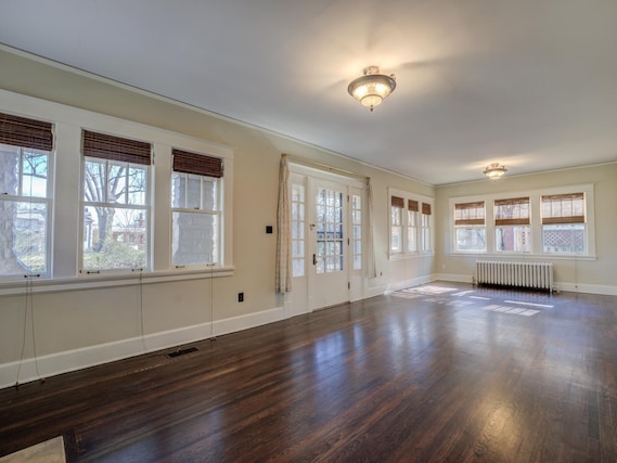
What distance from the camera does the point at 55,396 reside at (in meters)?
2.51

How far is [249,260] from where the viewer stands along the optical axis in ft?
14.2

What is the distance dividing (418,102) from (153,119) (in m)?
3.03

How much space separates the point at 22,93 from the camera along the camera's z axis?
279cm

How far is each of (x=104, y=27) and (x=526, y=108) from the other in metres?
4.41

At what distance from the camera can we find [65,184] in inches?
117

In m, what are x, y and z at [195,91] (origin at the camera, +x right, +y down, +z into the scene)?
(-1.23, -1.54, 3.43)

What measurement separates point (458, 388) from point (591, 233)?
6.46 metres

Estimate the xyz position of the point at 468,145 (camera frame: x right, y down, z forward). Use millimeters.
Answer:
(2744, -1460, 5096)

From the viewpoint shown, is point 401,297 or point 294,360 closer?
point 294,360

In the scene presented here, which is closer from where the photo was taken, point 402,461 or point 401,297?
point 402,461

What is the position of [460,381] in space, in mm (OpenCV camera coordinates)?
(1304, 1279, 2563)

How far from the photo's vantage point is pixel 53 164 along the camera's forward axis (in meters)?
2.93

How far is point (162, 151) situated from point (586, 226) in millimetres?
8353

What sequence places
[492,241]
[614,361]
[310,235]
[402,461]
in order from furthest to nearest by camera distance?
1. [492,241]
2. [310,235]
3. [614,361]
4. [402,461]

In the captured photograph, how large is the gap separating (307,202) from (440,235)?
5303mm

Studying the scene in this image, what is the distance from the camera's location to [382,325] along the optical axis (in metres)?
4.28

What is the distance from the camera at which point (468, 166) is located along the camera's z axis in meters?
6.50

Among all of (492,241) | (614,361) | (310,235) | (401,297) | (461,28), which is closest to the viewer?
(461,28)

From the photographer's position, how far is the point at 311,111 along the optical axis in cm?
385

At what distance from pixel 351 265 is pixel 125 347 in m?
3.88

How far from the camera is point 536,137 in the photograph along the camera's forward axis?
4649mm

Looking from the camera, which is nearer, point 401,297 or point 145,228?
point 145,228
